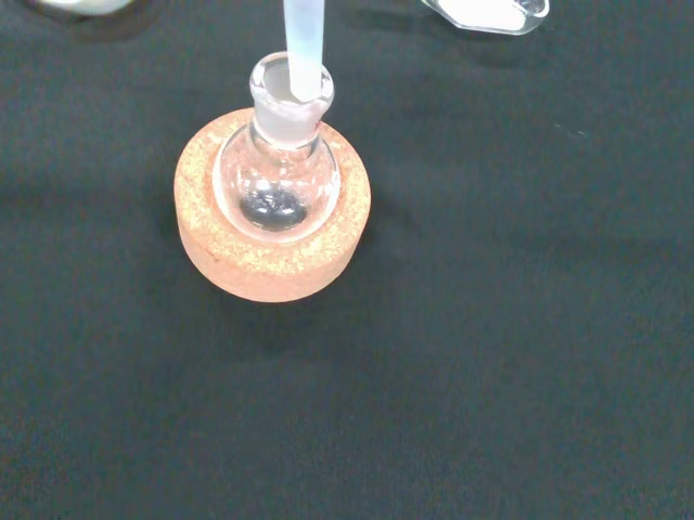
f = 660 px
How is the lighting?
Bright, with overexposed highlights
What distance separates the spot at pixel column 543, row 413 from the camera, in cm? Format: JSON
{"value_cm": 27.7}
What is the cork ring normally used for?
Holding a round-bottom flask upright
distance camera the pale funnel stem at column 303, row 44
Report lengths in cm. Format: JSON
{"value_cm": 19.0}
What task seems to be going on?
Adding something to a flask
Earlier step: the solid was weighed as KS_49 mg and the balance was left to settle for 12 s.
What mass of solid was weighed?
KS_49 mg
The spot at pixel column 257, row 361: less than 44 centimeters from camera? Format: JSON
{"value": true}
